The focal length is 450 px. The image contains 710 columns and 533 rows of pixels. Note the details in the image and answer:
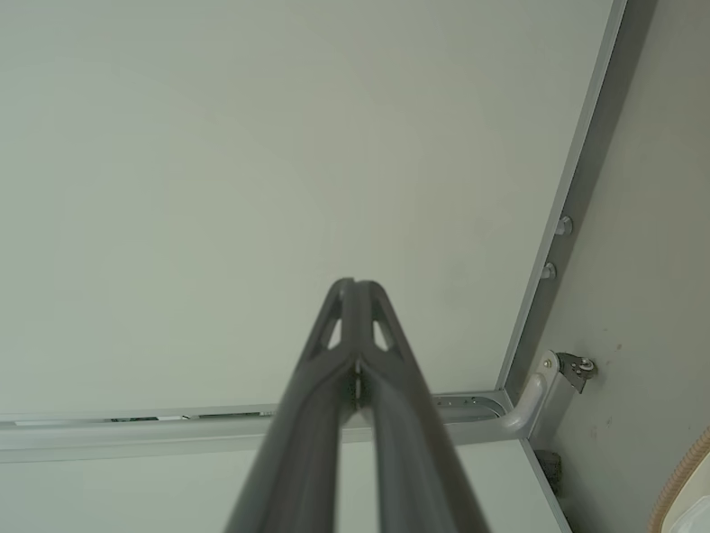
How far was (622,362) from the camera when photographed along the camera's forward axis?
0.700 meters

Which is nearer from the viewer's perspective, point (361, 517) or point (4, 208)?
point (4, 208)

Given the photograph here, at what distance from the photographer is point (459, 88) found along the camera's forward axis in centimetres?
61.6

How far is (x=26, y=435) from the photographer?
2.527 ft

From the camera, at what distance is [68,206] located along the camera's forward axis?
2.058 feet

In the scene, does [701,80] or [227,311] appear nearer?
[701,80]

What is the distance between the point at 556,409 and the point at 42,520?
920 millimetres

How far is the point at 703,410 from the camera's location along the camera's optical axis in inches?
21.79

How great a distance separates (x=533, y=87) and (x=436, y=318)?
16.97 inches

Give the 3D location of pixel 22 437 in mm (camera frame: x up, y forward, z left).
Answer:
(-308, 769, 598)

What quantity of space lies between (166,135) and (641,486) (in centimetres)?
85.6

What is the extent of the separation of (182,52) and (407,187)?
0.367 m

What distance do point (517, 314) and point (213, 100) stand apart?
66.2 cm

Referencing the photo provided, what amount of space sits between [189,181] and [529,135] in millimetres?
510

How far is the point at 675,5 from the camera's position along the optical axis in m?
0.568

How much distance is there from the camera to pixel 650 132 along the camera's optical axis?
2.048 ft

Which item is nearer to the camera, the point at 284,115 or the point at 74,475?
the point at 284,115

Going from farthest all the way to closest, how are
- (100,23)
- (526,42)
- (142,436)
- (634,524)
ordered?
(142,436) > (634,524) > (526,42) > (100,23)

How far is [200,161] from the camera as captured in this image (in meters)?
0.626

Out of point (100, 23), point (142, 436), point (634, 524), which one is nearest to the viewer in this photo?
point (100, 23)

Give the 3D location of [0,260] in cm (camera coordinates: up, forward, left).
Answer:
(0.9, 65.4, 54.7)

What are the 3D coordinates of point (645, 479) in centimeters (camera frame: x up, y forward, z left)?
(-31.0, 65.3, -42.4)

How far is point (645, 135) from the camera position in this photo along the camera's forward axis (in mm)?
635
